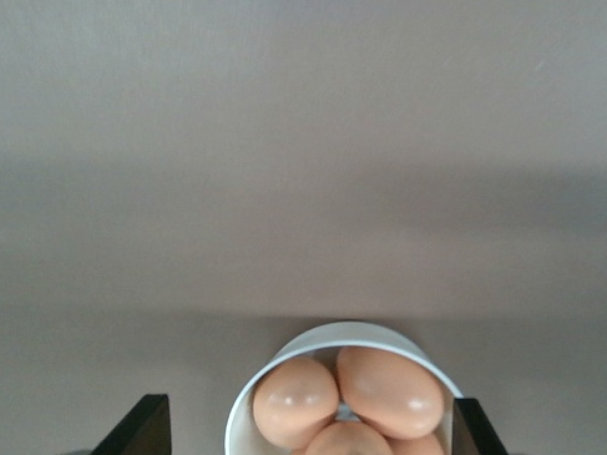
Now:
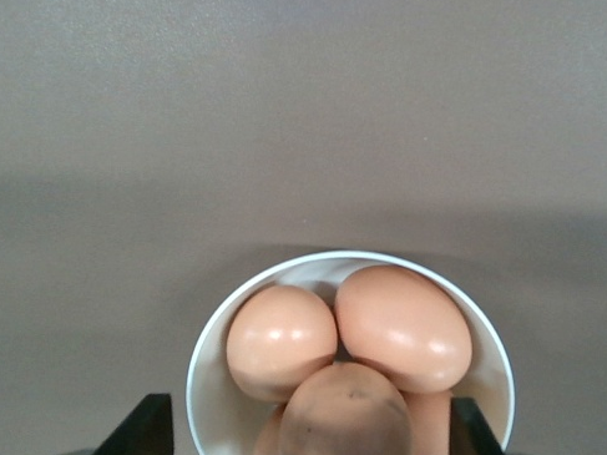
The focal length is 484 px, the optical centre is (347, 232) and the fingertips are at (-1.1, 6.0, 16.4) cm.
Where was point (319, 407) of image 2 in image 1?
out of view
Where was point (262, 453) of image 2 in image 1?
out of view
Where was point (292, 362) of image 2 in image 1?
[305, 421]
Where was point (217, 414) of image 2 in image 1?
out of view
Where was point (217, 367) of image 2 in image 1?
[247, 422]
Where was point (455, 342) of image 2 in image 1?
[429, 401]
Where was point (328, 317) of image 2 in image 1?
[331, 382]
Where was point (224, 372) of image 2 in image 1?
[253, 425]
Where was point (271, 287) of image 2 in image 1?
[285, 363]
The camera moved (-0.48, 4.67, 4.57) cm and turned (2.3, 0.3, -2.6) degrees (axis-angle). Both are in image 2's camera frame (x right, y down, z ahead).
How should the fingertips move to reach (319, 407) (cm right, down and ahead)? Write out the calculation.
Same point in image 1: out of view, so can't triangulate
Estimated depth ≈ 14.2 cm
Right of the camera = (x - centre x) * depth / focal length = (319 - 347) * 14.2 / 484 = -0.8 cm
Down from the camera = (y - centre y) * depth / focal length = (407 - 232) * 14.2 / 484 = 5.1 cm
Offset = (right, down, depth) - fingertips = (-0.8, 5.1, 14.2) - (-1.1, 6.0, 16.4) = (0.3, -0.9, -2.2) cm
Would closing now pinch that exact spot? maybe
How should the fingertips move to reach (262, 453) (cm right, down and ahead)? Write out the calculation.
Same point in image 1: out of view, so can't triangulate
Estimated depth ≈ 17.0 cm
Right of the camera = (x - centre x) * depth / focal length = (262 - 347) * 17.0 / 484 = -3.0 cm
Down from the camera = (y - centre y) * depth / focal length = (453 - 232) * 17.0 / 484 = 7.8 cm
Offset = (right, down, depth) - fingertips = (-3.0, 7.8, 17.0) - (-1.1, 6.0, 16.4) = (-1.9, 1.8, 0.6) cm
Would closing now pinch that exact spot? no
